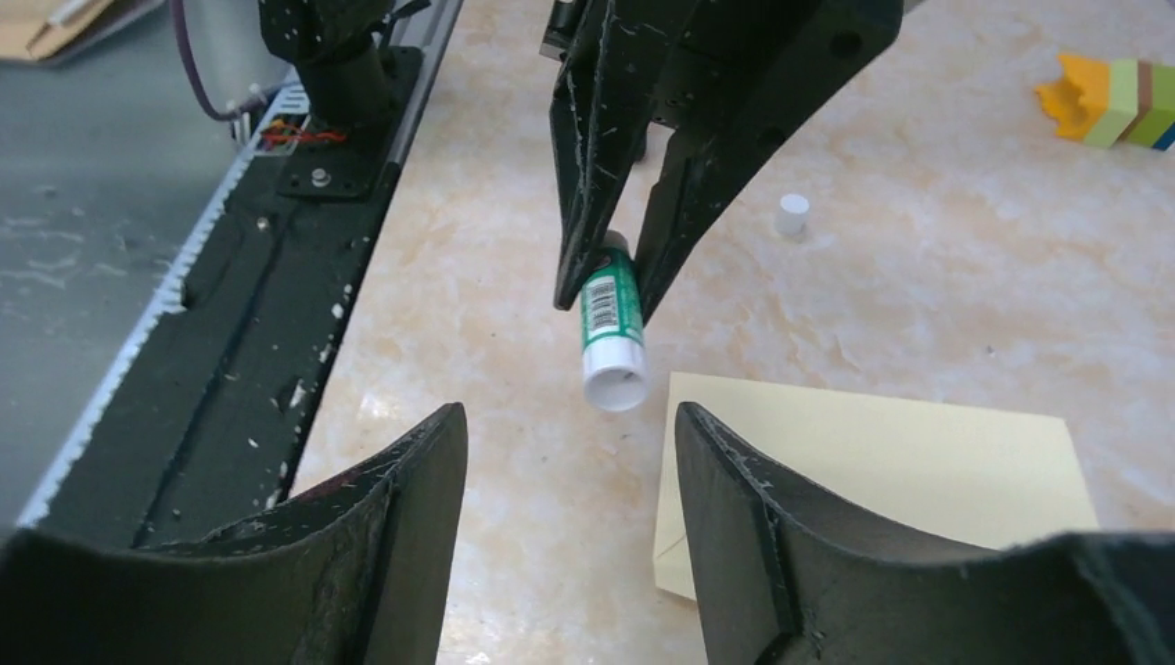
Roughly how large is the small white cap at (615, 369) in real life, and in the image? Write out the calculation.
Real size ≈ 2.2 cm
Endpoints: (614, 337), (617, 411)
Apparent size = √((617 − 614)² + (411 − 337)²) = 74 px
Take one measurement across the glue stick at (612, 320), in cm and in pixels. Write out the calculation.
Real size ≈ 1.7 cm
Endpoints: (582, 322), (640, 319)
Apparent size = √((640 − 582)² + (322 − 319)²) = 58 px
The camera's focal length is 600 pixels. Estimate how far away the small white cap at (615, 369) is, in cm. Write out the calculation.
Distance = focal length × real size ÷ apparent size = 600 × 2.2 ÷ 74 = 17.8 cm
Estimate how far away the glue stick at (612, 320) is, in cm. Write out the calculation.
Distance = focal length × real size ÷ apparent size = 600 × 1.7 ÷ 58 = 17.6 cm
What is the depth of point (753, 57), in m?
0.166
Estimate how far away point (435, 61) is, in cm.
54.7
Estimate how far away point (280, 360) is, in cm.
36.2
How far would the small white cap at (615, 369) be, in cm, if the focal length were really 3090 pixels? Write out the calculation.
Distance = focal length × real size ÷ apparent size = 3090 × 2.2 ÷ 74 = 91.9 cm
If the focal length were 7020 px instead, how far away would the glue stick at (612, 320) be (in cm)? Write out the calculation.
Distance = focal length × real size ÷ apparent size = 7020 × 1.7 ÷ 58 = 205.8 cm
